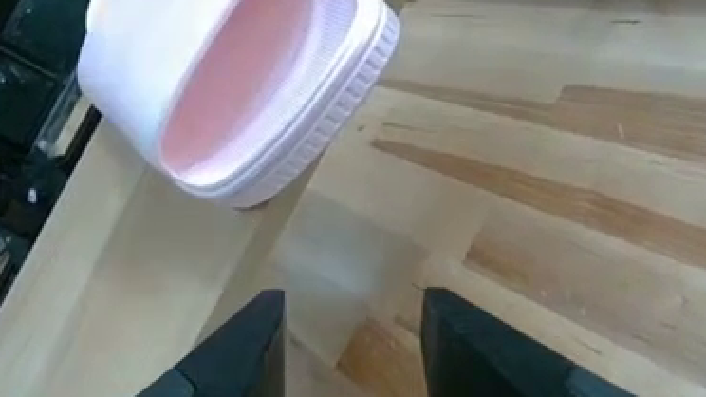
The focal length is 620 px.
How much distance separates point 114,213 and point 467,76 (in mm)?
231

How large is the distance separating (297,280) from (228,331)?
0.346 m

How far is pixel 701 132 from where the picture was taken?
0.294 meters

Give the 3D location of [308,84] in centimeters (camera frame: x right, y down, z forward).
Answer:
(-1.4, -3.5, 19.1)

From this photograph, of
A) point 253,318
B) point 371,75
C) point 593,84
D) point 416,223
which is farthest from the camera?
point 416,223

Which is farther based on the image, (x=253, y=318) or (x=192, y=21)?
(x=192, y=21)

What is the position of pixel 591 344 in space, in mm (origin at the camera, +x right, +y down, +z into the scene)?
(107, 66, 287)

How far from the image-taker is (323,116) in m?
0.187

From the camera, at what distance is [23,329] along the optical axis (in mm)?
335

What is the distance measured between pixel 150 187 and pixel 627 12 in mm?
268

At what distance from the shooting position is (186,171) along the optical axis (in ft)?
0.738

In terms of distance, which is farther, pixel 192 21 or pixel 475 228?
pixel 475 228

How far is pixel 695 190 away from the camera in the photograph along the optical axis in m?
0.285

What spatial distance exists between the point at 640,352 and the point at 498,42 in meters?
0.205

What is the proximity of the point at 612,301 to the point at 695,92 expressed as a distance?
10.6cm

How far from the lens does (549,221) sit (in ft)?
1.062

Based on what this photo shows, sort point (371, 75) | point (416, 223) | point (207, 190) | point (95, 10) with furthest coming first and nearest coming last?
1. point (416, 223)
2. point (95, 10)
3. point (207, 190)
4. point (371, 75)

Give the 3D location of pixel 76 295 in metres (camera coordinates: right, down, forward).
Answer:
(-0.144, 0.050, 0.308)

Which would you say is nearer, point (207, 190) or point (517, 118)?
point (207, 190)

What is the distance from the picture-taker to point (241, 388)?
6.7cm

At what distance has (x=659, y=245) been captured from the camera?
0.936 feet

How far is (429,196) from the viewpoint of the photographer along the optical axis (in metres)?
0.380

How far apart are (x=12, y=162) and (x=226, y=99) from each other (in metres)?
0.634
